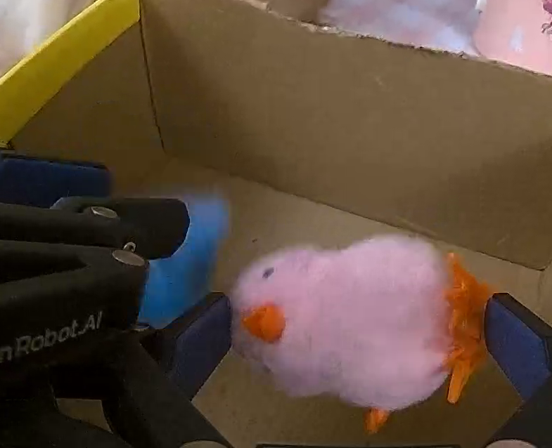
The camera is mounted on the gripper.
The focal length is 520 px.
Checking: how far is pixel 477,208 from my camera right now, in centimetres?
The depth is 24.3 cm.

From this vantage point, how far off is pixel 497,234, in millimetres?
Roughly 251 mm.

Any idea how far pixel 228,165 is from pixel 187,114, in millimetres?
Just about 38 mm.

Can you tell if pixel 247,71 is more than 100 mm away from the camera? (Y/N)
Y

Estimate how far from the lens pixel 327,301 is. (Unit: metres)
Its depth is about 0.129 m.

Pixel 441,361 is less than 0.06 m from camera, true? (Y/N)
N

